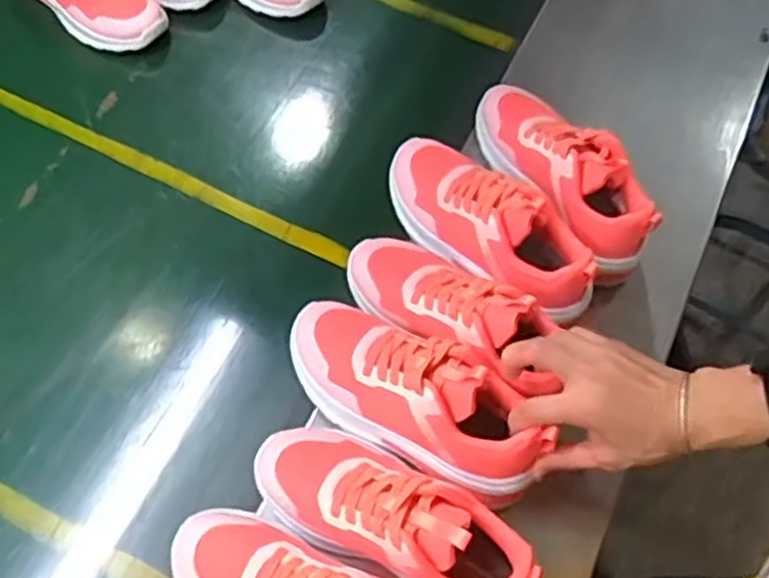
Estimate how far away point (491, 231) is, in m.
0.65
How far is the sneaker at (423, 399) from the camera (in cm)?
61.2
